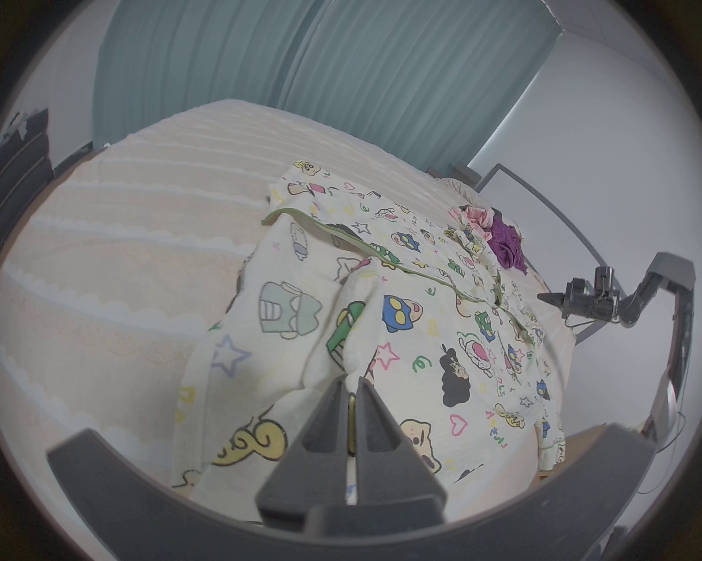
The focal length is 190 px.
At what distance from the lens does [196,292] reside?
4.42 inches

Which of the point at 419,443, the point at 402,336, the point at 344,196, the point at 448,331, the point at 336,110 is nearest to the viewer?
the point at 419,443

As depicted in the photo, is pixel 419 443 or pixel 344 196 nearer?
pixel 419 443

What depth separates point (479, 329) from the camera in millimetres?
229

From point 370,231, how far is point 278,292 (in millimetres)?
168

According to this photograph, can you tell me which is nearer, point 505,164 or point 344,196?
point 344,196

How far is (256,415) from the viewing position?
0.083 metres

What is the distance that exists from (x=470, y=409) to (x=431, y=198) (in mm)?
689

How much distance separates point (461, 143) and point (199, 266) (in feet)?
7.097

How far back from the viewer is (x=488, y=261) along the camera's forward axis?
1.344 ft

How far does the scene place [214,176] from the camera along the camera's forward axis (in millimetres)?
197

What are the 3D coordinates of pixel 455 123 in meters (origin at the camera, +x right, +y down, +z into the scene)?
(0.926, -1.366, 1.212)

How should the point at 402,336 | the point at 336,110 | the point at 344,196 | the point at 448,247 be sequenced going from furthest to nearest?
1. the point at 336,110
2. the point at 448,247
3. the point at 344,196
4. the point at 402,336

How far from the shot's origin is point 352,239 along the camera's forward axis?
18.8 centimetres

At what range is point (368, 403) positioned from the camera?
0.069 metres

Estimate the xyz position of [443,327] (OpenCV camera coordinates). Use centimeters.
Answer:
(10.5, 5.3, 19.5)

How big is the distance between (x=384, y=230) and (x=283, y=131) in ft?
1.541

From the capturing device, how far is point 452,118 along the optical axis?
1.171 metres

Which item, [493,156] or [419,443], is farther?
[493,156]

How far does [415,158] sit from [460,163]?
553mm

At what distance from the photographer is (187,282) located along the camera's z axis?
0.370 feet

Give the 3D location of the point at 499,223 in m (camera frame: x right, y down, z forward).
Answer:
(0.607, -0.227, 0.621)

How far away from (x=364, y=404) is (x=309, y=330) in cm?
7.4
